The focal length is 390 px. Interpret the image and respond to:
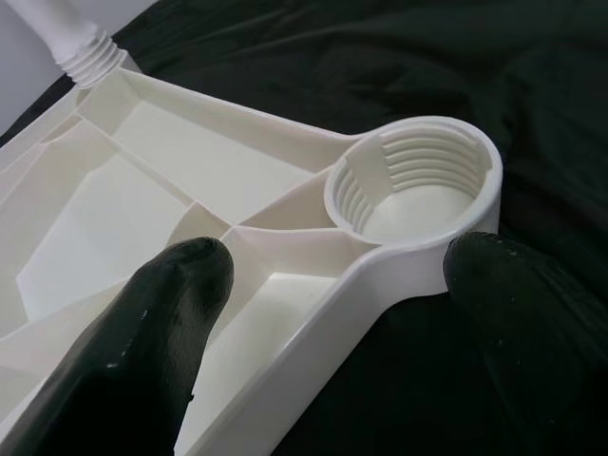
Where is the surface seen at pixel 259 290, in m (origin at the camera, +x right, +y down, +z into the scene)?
(-0.020, 0.027, 0.160)

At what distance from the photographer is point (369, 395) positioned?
11.9cm

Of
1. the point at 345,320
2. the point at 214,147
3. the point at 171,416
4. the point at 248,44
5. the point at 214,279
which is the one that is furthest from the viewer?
the point at 248,44

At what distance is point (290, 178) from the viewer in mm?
193

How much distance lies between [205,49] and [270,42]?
0.273 ft

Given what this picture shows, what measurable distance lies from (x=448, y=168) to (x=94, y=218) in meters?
0.224

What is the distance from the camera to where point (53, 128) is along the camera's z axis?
11.02 inches

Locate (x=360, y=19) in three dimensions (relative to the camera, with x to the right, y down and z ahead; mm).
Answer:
(37, -144, 270)

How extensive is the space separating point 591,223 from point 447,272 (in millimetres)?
58

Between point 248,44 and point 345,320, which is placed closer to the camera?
point 345,320

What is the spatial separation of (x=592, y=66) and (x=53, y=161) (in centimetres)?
31.8

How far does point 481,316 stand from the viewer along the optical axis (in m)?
0.084

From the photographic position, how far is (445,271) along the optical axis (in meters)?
0.101

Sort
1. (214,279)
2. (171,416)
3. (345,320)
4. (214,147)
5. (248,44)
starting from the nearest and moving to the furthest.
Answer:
(171,416)
(214,279)
(345,320)
(214,147)
(248,44)

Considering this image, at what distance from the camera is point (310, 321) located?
10.8 centimetres

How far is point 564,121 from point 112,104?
0.298m

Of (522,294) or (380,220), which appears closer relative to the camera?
(522,294)

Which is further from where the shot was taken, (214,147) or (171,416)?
(214,147)

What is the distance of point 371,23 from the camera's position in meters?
0.260

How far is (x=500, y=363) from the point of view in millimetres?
78

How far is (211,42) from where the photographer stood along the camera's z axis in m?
0.367

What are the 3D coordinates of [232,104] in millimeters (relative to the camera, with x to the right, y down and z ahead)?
(-42, -67, 215)

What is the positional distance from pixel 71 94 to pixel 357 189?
260 mm
